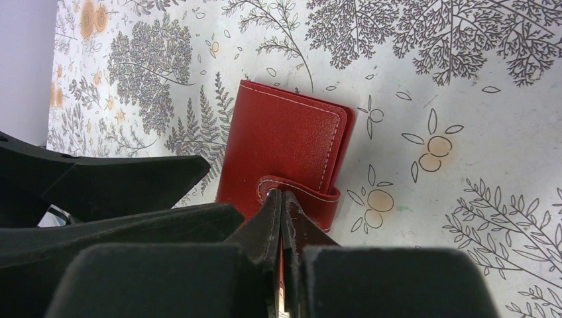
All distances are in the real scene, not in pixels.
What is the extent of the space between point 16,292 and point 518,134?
0.598ft

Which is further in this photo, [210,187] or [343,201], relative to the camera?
[210,187]

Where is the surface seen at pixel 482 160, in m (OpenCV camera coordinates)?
(0.080, -0.001, 0.115)

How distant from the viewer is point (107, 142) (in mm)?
324

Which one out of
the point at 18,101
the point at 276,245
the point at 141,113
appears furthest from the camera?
the point at 18,101

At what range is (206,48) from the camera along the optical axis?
21.3cm

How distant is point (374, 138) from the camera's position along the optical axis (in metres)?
0.141

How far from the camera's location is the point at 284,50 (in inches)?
6.72

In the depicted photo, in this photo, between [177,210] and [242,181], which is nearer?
[177,210]

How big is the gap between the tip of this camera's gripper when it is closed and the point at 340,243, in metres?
0.041

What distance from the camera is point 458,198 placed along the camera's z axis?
12.0cm

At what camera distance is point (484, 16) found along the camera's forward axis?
0.367 ft

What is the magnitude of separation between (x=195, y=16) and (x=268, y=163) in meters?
0.141

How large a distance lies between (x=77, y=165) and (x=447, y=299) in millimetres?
188

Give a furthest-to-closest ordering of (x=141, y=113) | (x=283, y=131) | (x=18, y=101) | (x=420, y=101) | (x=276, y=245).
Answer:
(x=18, y=101)
(x=141, y=113)
(x=283, y=131)
(x=420, y=101)
(x=276, y=245)

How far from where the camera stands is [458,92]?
0.118 meters

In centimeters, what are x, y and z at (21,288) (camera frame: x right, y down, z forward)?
(-8.4, 4.0, 9.1)

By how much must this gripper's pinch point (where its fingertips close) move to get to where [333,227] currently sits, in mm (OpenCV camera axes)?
(28, 17, 7)

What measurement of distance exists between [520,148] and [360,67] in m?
0.076

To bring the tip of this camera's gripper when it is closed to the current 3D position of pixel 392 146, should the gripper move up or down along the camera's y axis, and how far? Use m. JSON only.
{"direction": "up", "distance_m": 0.026}

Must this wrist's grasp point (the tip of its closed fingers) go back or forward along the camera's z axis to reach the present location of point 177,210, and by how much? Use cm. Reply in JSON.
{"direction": "back", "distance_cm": 2.9}

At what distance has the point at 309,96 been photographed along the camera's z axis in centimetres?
16.2

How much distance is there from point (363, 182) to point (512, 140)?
0.206ft

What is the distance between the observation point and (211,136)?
0.702ft

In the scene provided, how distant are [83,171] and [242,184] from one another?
3.58 inches

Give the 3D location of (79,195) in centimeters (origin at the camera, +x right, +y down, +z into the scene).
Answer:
(-12.0, 2.0, 16.6)

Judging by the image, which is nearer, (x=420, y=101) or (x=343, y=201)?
(x=420, y=101)
